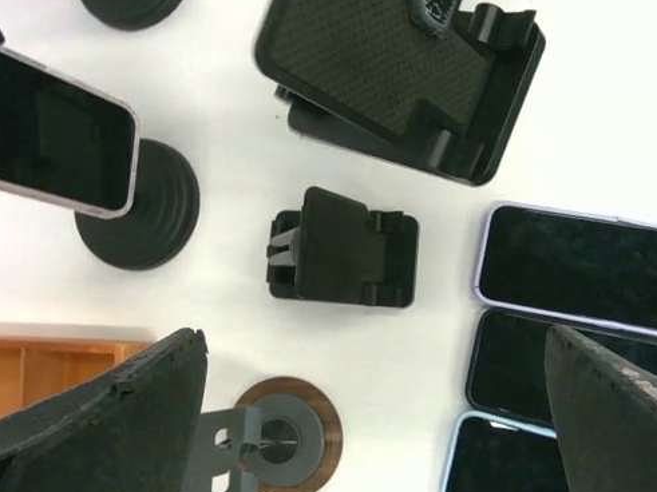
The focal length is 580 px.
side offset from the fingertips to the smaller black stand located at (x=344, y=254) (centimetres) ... left by 2.1
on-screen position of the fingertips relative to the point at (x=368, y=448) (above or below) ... above
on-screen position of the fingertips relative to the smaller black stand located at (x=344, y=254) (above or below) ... below
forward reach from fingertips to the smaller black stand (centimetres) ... 16.8
